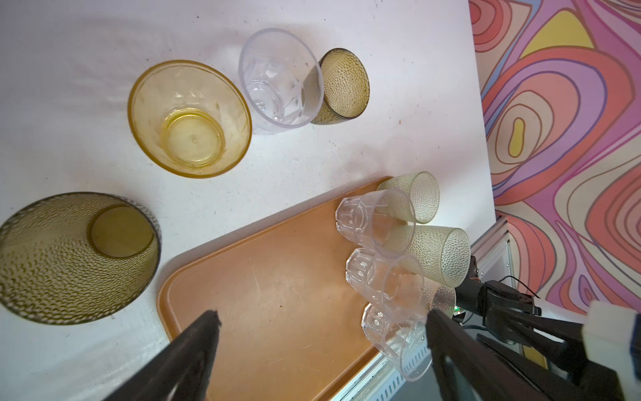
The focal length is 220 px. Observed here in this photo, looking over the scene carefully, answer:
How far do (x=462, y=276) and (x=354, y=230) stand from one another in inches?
6.86

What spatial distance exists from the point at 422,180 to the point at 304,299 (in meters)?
0.236

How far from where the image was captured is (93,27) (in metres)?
0.206

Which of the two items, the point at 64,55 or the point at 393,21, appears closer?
the point at 64,55

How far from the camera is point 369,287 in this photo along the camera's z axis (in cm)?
30.6

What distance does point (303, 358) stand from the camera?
1.065 feet

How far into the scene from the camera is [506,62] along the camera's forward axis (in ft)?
1.812

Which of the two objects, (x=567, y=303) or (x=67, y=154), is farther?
(x=567, y=303)

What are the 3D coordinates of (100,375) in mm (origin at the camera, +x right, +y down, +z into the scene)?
(-214, 161, 216)

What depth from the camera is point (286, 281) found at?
30.7cm

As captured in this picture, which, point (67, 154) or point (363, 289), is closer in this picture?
point (67, 154)

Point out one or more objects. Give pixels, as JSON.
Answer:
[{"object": "olive glass", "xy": [75, 256]}, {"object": "clear glass", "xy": [281, 76]}, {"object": "amber glass", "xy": [191, 117]}]

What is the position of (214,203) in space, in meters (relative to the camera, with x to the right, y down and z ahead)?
(-0.126, 0.007, 0.262)

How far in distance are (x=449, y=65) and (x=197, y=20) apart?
0.495 m

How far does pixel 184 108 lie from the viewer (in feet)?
0.774

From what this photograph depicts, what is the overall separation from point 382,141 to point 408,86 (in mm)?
125

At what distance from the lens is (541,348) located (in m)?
0.241

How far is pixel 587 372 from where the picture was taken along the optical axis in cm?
20.4
